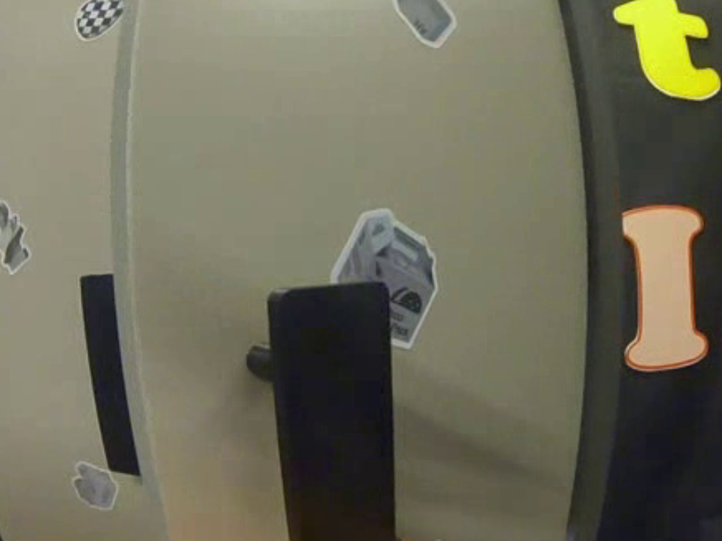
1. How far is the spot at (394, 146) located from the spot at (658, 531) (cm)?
About 98.5cm.
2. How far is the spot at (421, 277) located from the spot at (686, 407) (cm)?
About 79.7cm.
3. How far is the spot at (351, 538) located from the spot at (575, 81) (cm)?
About 28.0cm.
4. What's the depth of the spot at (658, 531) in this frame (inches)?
It's 31.3in away.
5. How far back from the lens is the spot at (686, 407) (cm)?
About 80.1cm.
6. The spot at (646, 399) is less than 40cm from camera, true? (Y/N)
N
